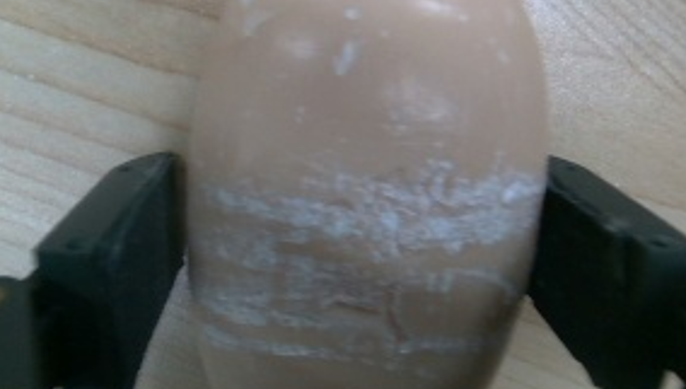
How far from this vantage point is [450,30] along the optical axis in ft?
0.211

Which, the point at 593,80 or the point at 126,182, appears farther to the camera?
the point at 593,80

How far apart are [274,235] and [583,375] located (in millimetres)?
86

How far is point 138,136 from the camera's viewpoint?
9.5cm

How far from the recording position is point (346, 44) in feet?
0.211

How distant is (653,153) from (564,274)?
4.1cm

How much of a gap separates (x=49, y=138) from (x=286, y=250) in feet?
0.179

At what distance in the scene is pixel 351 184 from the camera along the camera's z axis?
0.068 meters

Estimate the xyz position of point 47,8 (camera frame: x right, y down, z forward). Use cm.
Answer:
(-5.1, -3.2, 8.6)

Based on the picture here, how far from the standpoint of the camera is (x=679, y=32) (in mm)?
98

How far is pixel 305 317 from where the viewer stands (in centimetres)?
7.5

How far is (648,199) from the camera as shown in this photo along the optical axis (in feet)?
0.353

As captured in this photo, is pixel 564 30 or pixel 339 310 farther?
pixel 564 30

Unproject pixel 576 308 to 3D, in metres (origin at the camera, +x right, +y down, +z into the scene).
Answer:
(0.034, 0.016, 0.079)

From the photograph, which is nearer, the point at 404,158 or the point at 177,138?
the point at 404,158

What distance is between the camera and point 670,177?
10.7 cm

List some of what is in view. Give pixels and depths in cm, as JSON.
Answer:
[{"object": "tan soap bar", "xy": [365, 182], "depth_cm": 6.8}]
